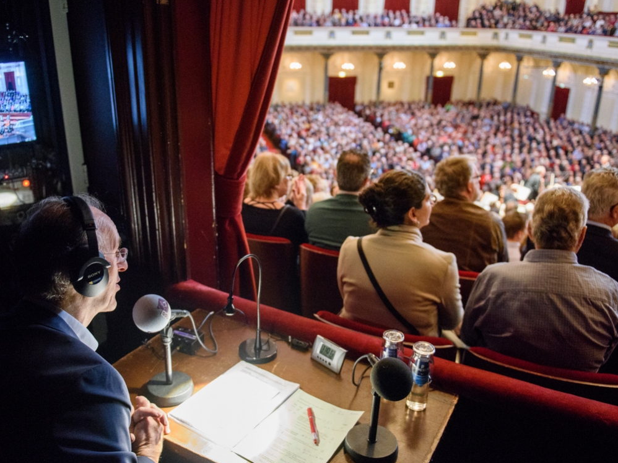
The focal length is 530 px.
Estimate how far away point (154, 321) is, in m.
1.633
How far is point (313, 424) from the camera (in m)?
1.513
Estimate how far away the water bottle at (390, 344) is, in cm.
163.3
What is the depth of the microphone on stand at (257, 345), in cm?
187.1
